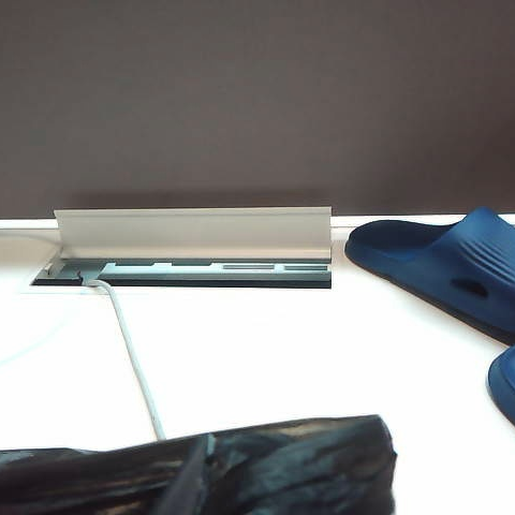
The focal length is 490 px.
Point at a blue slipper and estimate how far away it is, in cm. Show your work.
Pixel: (477, 267)
Edge pixels: (456, 314), (503, 222)
Apparent size = sqrt((503 - 456)^2 + (314 - 222)^2) = 103 px
Actual size: about 10.1 cm
Depth = focal length * actual size / apparent size = 490 * 10.1 / 103 = 48.0 cm
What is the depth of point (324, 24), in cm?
52.0
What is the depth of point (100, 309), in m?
0.56
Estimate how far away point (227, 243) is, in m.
0.64
